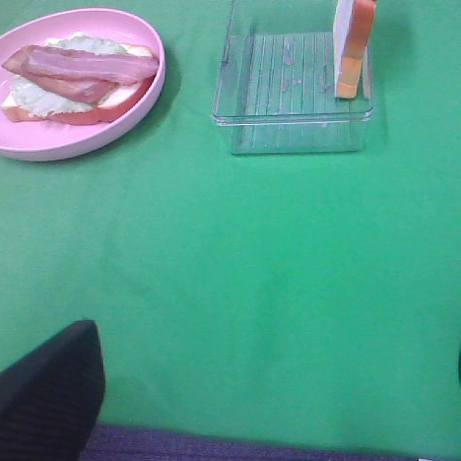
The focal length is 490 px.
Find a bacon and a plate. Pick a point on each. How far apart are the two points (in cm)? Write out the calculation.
Bacon: at (69, 64), depth ≈ 47.2 cm
Plate: at (47, 140), depth ≈ 45.8 cm
Difference across the image ≈ 7.6 cm
Depth difference = 47.2 - 45.8 = 1.4 cm
Total distance = √(difference across the image² + depth difference²) = √(7.6² + 1.4²) = 7.7 cm
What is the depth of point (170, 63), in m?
0.512
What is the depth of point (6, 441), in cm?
8.0
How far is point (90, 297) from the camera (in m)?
0.366
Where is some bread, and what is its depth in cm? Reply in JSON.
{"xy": [354, 20], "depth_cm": 39.1}
